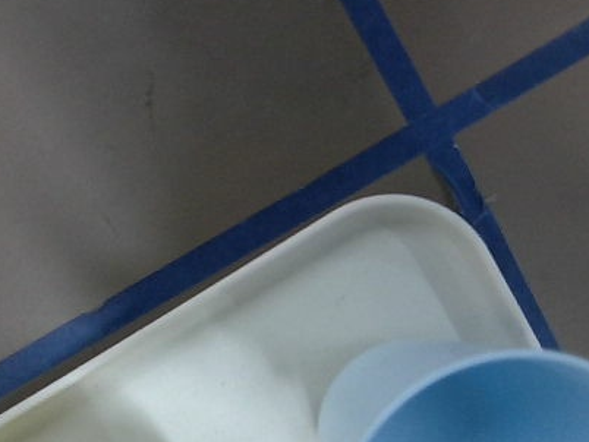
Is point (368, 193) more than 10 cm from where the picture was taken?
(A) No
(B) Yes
B
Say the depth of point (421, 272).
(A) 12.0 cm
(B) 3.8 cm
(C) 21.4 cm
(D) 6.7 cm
C
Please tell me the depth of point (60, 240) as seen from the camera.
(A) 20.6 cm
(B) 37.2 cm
A
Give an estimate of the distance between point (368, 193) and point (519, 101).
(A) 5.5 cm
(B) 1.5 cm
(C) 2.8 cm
A
